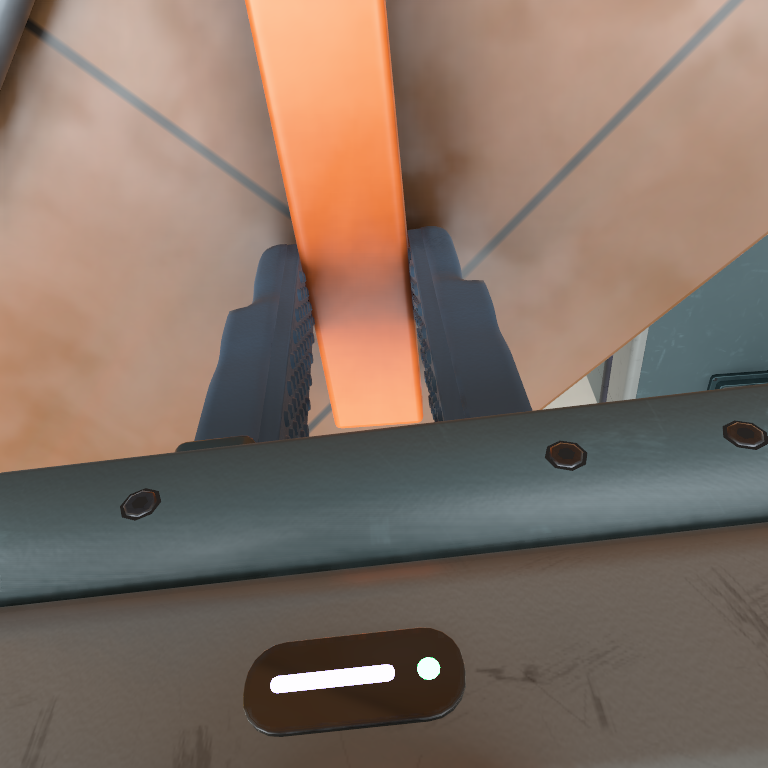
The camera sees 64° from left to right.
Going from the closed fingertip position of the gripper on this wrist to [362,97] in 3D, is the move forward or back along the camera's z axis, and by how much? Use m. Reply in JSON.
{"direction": "back", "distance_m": 0.036}

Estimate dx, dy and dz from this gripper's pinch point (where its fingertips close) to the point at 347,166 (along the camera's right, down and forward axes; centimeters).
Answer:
(-0.1, -1.7, -2.8)

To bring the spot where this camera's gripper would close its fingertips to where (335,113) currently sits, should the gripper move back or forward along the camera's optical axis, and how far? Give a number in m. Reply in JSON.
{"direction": "back", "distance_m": 0.034}

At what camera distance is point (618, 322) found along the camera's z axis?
7.13 inches

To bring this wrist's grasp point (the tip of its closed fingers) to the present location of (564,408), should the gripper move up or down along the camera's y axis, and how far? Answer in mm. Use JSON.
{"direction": "down", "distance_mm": 33}

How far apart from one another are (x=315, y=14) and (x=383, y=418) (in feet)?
0.331

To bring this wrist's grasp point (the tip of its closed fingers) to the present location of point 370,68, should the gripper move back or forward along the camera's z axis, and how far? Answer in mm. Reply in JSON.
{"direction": "back", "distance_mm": 40}

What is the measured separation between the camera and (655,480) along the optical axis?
68 millimetres

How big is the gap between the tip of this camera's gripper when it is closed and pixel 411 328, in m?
0.021

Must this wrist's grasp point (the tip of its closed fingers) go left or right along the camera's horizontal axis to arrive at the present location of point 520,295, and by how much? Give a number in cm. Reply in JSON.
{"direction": "right", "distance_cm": 4.5}

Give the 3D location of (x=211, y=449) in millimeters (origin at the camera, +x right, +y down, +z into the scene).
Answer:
(-22, 8, 80)

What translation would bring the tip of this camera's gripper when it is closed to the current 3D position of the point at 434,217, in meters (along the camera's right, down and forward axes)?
(0.020, -0.014, 0.001)

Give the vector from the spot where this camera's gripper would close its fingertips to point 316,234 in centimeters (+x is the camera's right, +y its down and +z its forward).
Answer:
(-0.9, -0.5, -1.8)

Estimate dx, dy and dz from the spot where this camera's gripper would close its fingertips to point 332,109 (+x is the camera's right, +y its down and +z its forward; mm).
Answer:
(-4, -26, -35)

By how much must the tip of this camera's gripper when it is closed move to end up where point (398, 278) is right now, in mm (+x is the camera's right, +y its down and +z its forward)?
(10, 4, -11)

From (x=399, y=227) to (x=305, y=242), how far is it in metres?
0.022

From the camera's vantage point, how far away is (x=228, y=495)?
73mm

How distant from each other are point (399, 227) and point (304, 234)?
22mm

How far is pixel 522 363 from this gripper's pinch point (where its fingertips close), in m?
0.062

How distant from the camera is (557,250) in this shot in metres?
0.167
